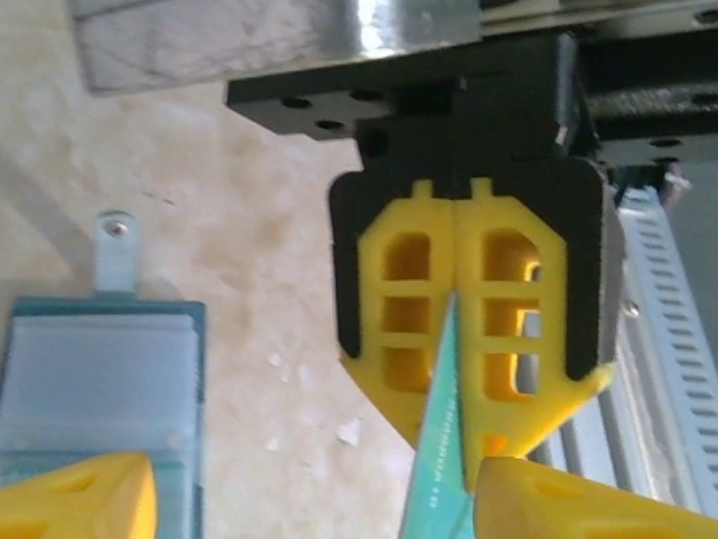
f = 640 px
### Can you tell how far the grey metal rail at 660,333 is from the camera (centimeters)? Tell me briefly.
Somewhere near 43.1 cm.

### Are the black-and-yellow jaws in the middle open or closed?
They are closed together.

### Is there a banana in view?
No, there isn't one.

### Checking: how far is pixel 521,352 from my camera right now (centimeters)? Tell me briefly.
Roughly 11.9 cm.

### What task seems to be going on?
Robot grippers handling a card

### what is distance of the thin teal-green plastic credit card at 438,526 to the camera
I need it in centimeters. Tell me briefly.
11.6 cm, roughly.

